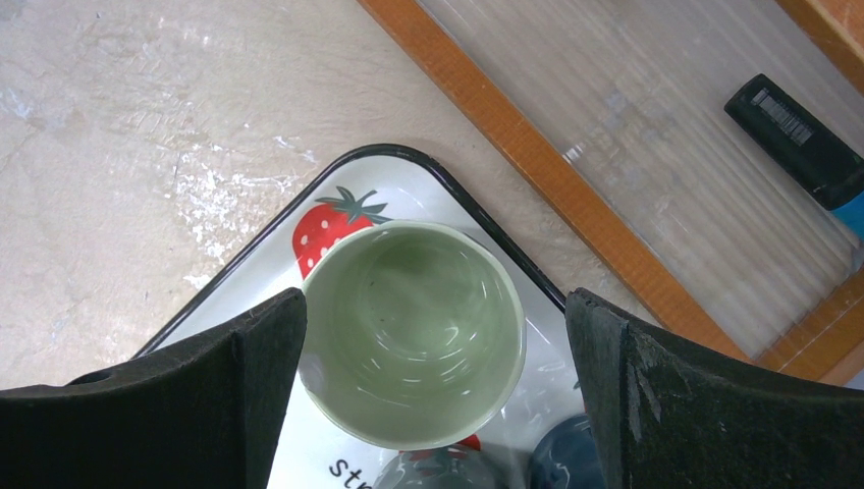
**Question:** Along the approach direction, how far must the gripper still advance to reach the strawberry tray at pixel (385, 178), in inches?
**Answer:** 4.0 in.

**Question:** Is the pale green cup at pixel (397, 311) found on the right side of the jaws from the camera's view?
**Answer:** No.

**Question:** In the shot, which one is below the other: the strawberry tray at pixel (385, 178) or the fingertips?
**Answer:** The fingertips.

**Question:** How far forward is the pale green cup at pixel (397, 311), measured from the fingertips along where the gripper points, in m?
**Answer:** 0.046 m.

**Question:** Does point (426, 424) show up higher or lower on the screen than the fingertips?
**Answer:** Lower.

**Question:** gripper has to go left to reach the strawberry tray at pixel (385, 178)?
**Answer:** Yes.

